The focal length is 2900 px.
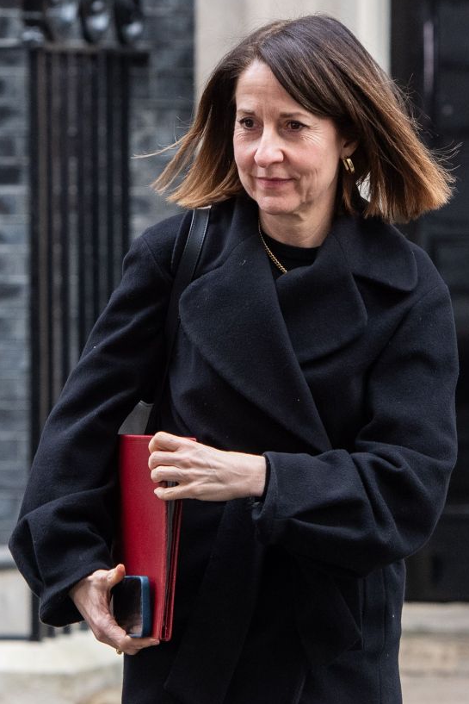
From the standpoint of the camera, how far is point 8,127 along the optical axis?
11.2 meters

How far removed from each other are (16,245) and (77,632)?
6.19 ft

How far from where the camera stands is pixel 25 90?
10.9m

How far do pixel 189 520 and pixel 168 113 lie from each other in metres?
6.39

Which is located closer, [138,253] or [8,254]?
[138,253]

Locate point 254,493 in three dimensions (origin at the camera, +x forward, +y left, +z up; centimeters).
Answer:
(411, -3, -20)

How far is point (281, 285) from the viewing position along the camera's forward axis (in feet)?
15.0

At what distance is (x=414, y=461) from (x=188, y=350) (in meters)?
0.47

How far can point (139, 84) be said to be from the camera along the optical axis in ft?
35.7

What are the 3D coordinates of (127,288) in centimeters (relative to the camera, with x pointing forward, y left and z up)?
(462, 17, 10)

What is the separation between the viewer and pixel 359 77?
14.6 feet

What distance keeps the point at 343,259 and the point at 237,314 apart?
21 cm

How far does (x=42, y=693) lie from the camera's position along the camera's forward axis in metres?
9.46

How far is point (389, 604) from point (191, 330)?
58cm

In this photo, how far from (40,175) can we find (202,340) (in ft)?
16.9

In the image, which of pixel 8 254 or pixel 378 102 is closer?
pixel 378 102

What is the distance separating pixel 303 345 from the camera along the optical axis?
4527mm

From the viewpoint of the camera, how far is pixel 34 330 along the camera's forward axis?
9526 millimetres

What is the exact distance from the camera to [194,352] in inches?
179

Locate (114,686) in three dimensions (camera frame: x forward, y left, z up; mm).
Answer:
(9940, 412, -1143)
